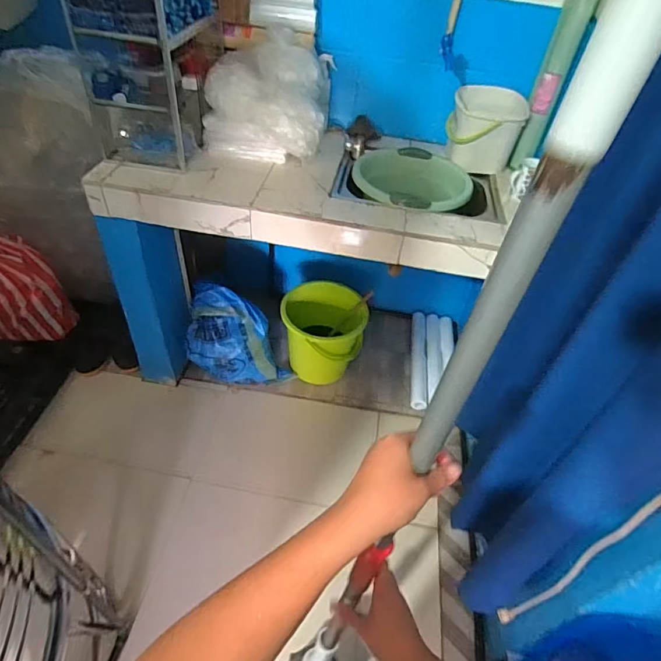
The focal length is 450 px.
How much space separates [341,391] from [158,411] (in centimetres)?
68.7

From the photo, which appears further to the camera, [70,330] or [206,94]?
[70,330]

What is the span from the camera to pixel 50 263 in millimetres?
1624

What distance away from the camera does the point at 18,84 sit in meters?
1.261

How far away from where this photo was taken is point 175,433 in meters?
1.597

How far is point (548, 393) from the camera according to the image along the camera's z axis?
90.3cm

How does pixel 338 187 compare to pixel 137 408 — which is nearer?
pixel 338 187

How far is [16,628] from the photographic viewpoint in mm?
673

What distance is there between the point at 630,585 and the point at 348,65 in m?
1.509

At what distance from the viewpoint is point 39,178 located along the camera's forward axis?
4.469 ft

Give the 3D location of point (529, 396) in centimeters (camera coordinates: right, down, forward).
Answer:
(42.6, 14.0, 96.5)

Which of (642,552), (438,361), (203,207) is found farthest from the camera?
(438,361)

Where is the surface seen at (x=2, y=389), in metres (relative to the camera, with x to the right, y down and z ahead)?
(-1.135, 0.204, 1.557)

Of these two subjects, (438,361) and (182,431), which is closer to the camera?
(182,431)

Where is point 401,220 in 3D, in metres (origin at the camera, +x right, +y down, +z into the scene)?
(0.183, -0.286, 1.165)

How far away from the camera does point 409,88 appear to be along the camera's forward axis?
145.0cm

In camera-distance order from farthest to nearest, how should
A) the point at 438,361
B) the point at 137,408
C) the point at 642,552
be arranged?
the point at 438,361 → the point at 137,408 → the point at 642,552

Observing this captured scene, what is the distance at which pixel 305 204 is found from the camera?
1.181m

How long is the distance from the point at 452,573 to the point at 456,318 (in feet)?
3.315

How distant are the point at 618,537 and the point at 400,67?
4.519 ft

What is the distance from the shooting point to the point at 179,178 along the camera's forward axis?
4.095ft

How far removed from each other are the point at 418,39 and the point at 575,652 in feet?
5.144

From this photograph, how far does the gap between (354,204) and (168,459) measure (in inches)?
40.88
